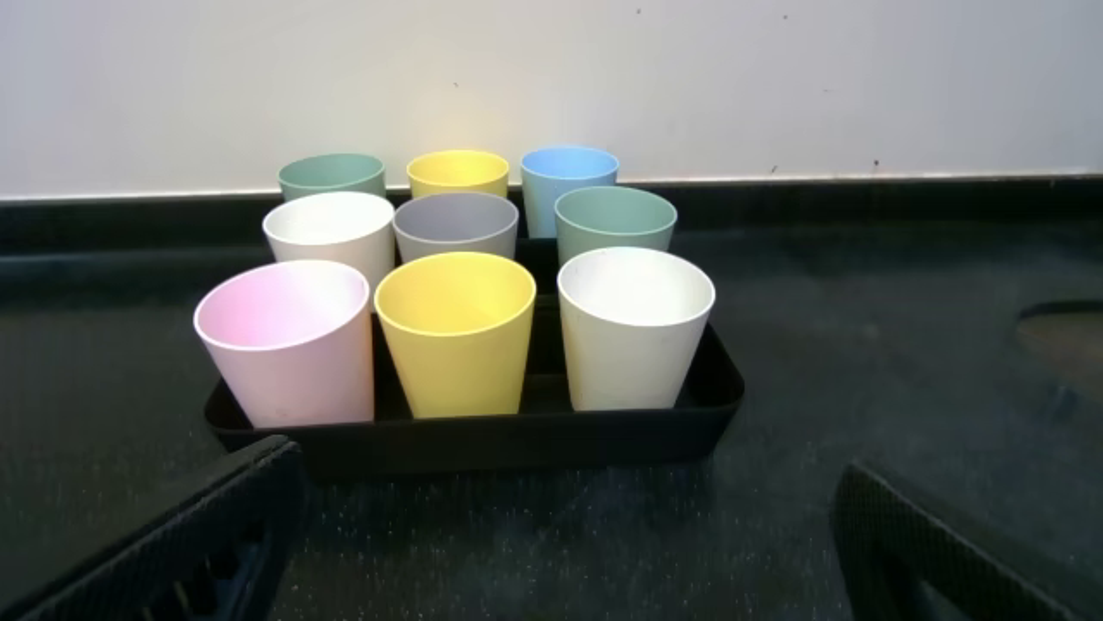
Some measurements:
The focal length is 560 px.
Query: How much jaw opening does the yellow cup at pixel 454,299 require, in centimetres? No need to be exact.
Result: 6 centimetres
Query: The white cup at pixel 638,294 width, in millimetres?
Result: 63 millimetres
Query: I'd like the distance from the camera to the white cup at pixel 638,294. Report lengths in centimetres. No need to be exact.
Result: 30 centimetres
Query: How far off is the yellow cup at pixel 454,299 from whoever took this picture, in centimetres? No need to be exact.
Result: 30 centimetres
